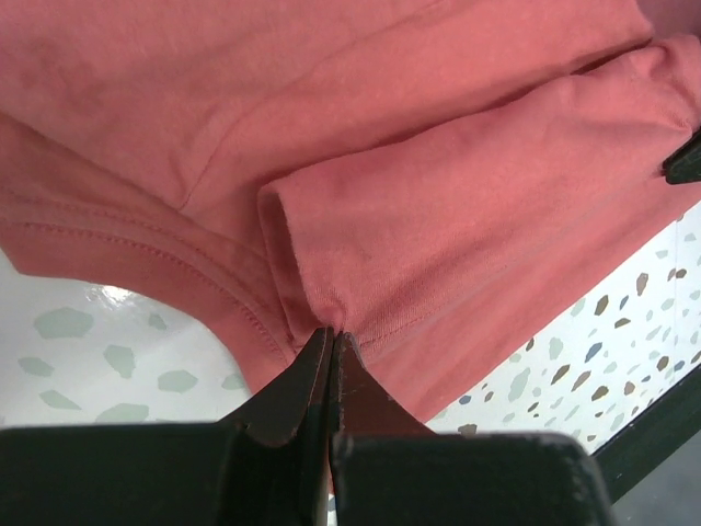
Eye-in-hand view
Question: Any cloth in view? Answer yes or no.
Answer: Yes.

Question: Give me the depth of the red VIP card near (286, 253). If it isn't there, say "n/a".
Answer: n/a

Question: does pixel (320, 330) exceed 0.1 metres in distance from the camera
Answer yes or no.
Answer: Yes.

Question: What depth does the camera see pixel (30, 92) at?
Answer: 0.109 metres.

